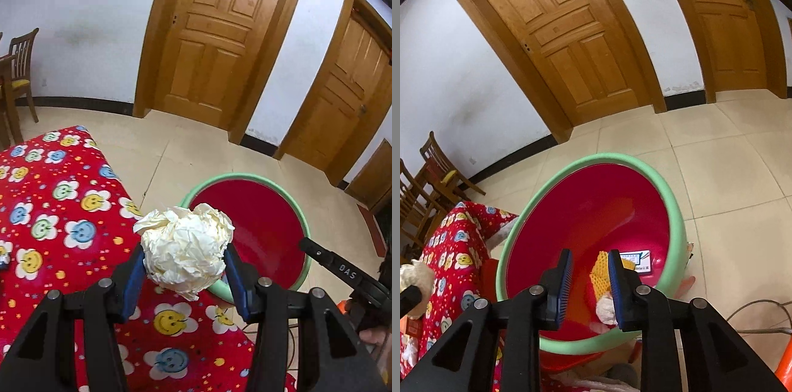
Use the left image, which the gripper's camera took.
1. Compute the depth of the crumpled paper ball at pixel 185,249 in camera coordinates. No need to be exact. Write numbers in words.
nine centimetres
2. Compute the depth of the counter at pixel 48,211 in camera coordinates. No need to be exact. Write numbers in words.
seventeen centimetres
3. Compute the depth of the spot at pixel 228,332 in camera coordinates. No need to be exact. Write numbers in words.
fourteen centimetres
4. Compute the depth of the spot at pixel 340,244 in camera coordinates. No need to be exact. Write numbers in words.
one hundred eleven centimetres
5. Compute the depth of the spot at pixel 314,168 in camera coordinates. No need to be exact. Write numbers in words.
one hundred seventy-nine centimetres
6. Compute the depth of the spot at pixel 323,91 in camera coordinates. No need to be exact. Write numbers in words.
one hundred twenty-one centimetres
